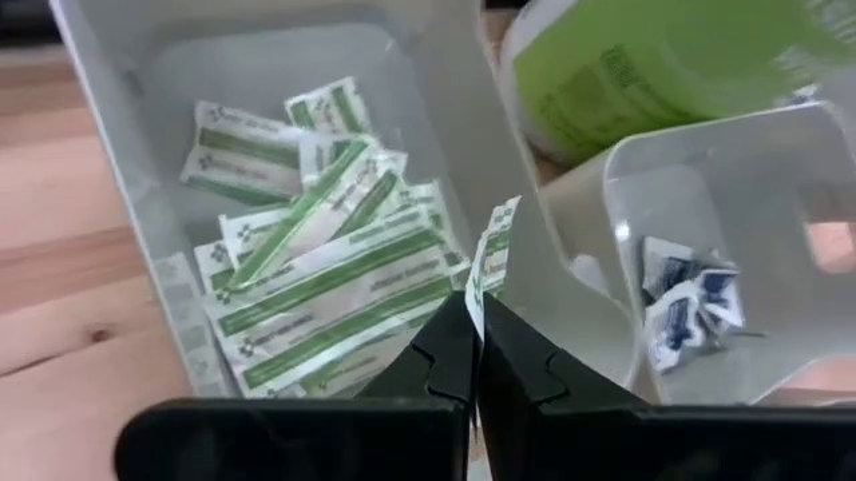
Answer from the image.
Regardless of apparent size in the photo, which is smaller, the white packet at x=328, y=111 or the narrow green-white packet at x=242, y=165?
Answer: the white packet
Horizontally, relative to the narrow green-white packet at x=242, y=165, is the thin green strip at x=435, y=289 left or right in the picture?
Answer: right
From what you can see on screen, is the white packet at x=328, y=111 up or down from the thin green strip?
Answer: up
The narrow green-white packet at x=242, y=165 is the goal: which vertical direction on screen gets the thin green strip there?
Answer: up
